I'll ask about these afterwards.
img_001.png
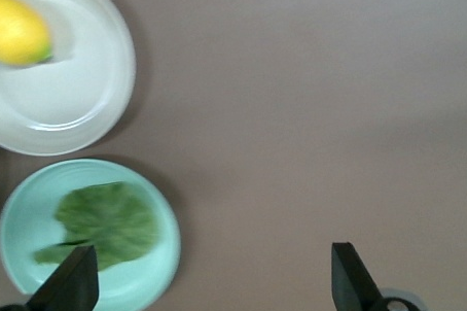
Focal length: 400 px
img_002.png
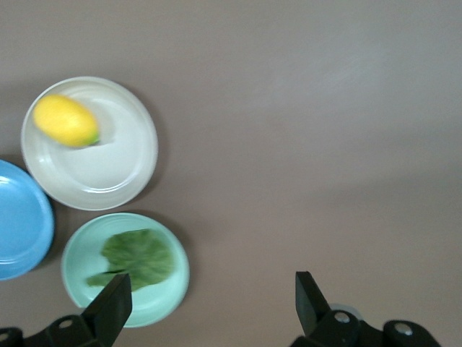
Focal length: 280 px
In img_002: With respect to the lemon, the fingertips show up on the right side of the frame.
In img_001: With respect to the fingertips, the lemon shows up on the left side of the frame.
